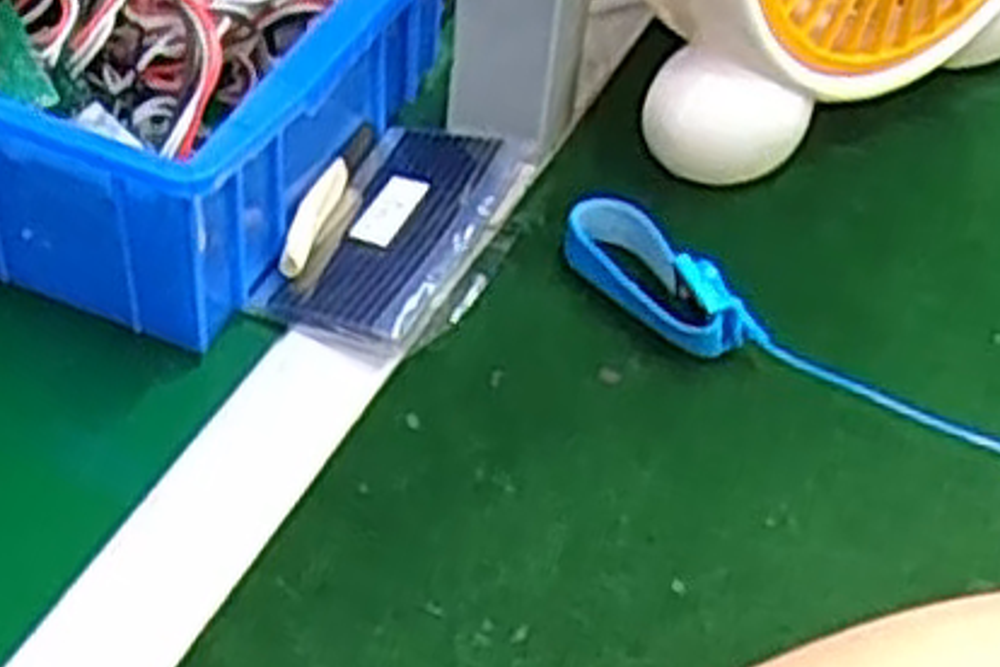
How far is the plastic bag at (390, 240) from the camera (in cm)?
55.4
